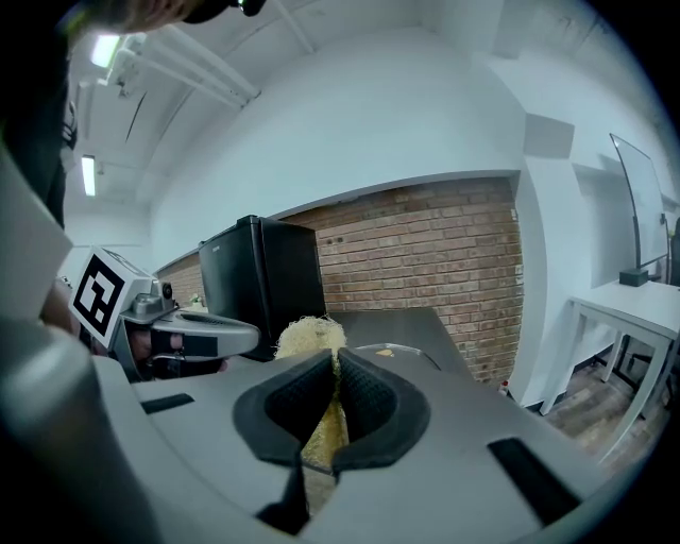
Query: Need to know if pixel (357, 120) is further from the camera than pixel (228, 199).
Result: no
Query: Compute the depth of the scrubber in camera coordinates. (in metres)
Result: 0.125 m
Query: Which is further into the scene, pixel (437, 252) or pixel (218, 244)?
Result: pixel (437, 252)
